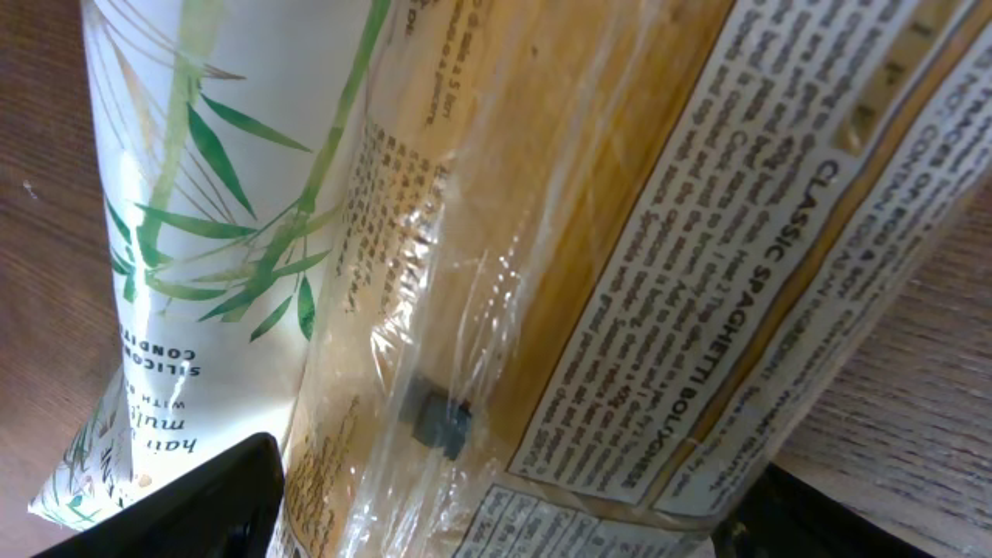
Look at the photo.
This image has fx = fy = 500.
**Question:** Sideways distance, fingertips to the tube seen at [203, 202]?
**Answer:** 45 millimetres to the left.

**Question:** State the distance between the gripper fingertips and the pack seen at [622, 233].
**Answer:** 58 millimetres.

**Question:** What's the distance to the tube seen at [203, 202] from the camera position?
**Answer:** 78 millimetres.

